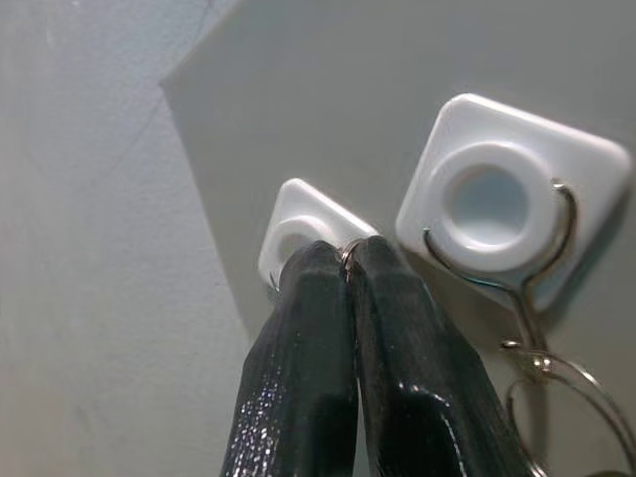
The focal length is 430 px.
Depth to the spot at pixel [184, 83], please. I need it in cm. 16.4 cm.
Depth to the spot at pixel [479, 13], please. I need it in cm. 8.6 cm.
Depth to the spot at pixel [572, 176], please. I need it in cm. 7.8 cm.
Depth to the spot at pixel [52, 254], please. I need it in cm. 31.1 cm.
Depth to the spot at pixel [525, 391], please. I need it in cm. 9.3 cm.
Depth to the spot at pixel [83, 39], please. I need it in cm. 21.7 cm.
